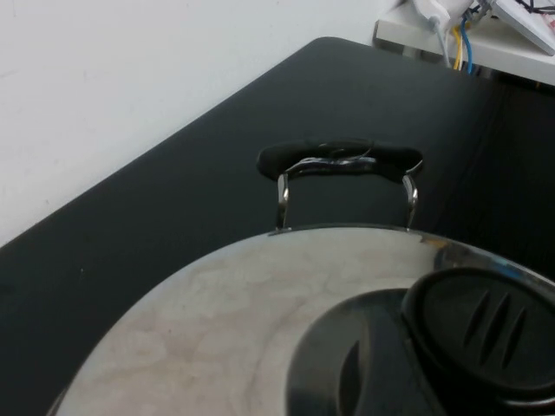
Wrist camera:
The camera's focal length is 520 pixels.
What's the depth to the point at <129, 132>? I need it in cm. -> Estimated at 54 centimetres.
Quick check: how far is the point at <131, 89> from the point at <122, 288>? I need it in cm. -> I get 21 centimetres.
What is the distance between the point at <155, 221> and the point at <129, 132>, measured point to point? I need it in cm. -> roughly 11 centimetres
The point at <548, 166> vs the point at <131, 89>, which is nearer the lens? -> Closer: the point at <131, 89>
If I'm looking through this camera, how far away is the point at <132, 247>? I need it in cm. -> The point at <132, 247> sits about 46 centimetres away.
